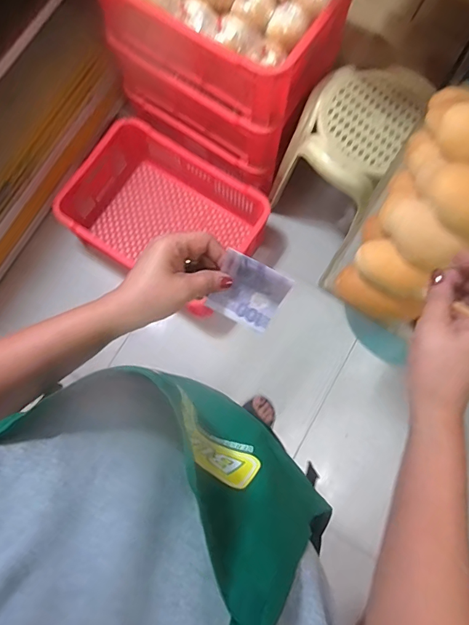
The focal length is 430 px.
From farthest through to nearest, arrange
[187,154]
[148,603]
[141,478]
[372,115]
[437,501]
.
[187,154]
[372,115]
[437,501]
[141,478]
[148,603]

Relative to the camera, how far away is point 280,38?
0.93 m

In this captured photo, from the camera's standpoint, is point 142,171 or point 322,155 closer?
point 322,155

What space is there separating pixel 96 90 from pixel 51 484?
4.252 feet

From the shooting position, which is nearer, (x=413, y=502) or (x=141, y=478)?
(x=141, y=478)

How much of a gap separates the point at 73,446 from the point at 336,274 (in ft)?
2.01

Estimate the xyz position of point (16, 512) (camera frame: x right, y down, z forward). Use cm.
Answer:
(-10.2, 9.4, 20.3)

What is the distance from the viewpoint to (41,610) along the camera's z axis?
0.17 metres

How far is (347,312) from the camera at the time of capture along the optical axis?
4.231 feet

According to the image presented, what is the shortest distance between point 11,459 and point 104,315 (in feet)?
0.56

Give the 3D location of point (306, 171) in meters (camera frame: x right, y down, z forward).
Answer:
(0.237, -0.462, 1.415)

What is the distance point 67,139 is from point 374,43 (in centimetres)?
87.4

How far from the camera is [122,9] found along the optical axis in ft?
3.07

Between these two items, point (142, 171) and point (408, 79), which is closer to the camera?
point (408, 79)

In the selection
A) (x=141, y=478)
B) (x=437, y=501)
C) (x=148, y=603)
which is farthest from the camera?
(x=437, y=501)

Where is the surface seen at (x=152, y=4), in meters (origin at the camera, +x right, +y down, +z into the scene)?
(-0.170, -0.637, 0.894)

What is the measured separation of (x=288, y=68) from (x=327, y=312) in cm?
66.0

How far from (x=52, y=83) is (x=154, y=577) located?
1.29 metres

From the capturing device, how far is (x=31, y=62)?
1.10 metres

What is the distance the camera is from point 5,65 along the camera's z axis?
1.02 meters

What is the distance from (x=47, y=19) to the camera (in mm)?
1055

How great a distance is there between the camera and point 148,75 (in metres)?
1.07

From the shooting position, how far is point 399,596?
0.32 metres
